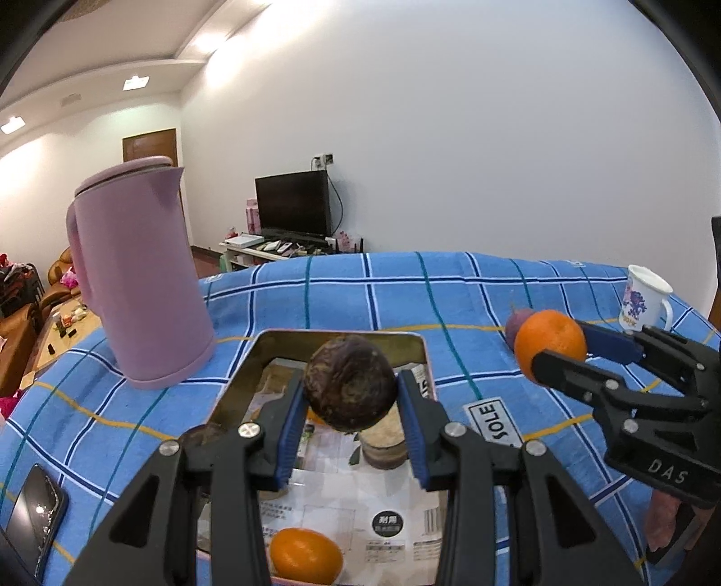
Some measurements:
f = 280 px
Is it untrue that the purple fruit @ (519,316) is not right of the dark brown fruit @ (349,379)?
Yes.

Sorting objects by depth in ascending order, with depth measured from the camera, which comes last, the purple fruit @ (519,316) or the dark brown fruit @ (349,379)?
The purple fruit.

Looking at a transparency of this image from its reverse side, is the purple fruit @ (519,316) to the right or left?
Left.

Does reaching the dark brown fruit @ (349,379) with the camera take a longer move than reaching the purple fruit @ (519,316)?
No.

